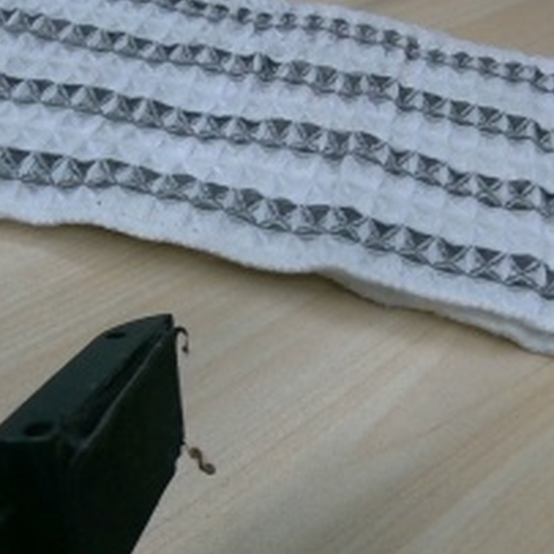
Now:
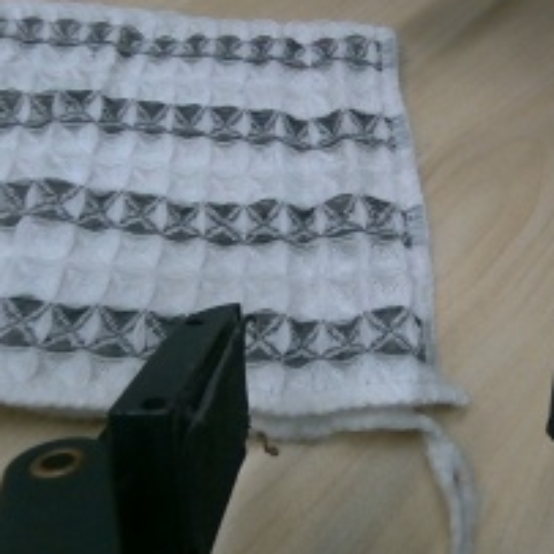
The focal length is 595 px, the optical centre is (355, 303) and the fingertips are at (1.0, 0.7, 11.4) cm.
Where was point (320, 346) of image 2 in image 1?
out of view
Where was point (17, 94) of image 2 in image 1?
[333, 70]
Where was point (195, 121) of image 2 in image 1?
[464, 114]
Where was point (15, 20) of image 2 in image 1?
[328, 19]
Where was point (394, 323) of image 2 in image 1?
out of view
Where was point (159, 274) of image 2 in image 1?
[444, 215]
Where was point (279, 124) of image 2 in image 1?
[530, 128]
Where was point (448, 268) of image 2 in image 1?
out of view
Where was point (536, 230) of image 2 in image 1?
out of view
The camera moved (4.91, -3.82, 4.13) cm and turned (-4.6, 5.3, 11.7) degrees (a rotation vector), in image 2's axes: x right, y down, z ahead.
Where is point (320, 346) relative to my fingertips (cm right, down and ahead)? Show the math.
In image 1: out of view, so can't triangulate
Estimated depth ≈ 13.2 cm
Right of the camera = (x − centre x) × depth ÷ focal length = (320 − 355) × 13.2 ÷ 595 = -0.8 cm
Down from the camera = (y − centre y) × depth ÷ focal length = (346 − 303) × 13.2 ÷ 595 = 1.0 cm
Offset = (right, down, depth) − fingertips = (-0.8, 1.0, 13.2) − (1.0, 0.7, 11.4) = (-1.8, 0.3, 1.8) cm
Between the fingers? no
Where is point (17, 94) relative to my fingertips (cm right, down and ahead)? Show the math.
In image 1: (333, 70)
Lens distortion: small
With the camera's turn undone = (333, 70) rotated by (4.6, -5.3, -11.7) degrees = (222, 26)
Shift in x = 222 − 17 = 205 px
Pixels from centre = 222 − 355 = -133 px
Depth = (focal length × move right − pixels from centre × move ahead) ÷ shift = (595 × 4.91 − (-133) × 4.13) ÷ 205 = (2921.45 − (-549.29)) ÷ 205 = 3470.74 ÷ 205 = 16.9 cm
Right of the camera = (x − centre x) × depth ÷ focal length = (17 − 355) × 16.9 ÷ 595 = -9.6 cm
Down from the camera = (y − centre y) × depth ÷ focal length = (94 − 303) × 16.9 ÷ 595 = -5.9 cm
Offset = (right, down, depth) − fingertips = (-9.6, -5.9, 16.9) − (1.0, 0.7, 11.4) = (-10.6, -6.6, 5.5) cm
Between the fingers? no
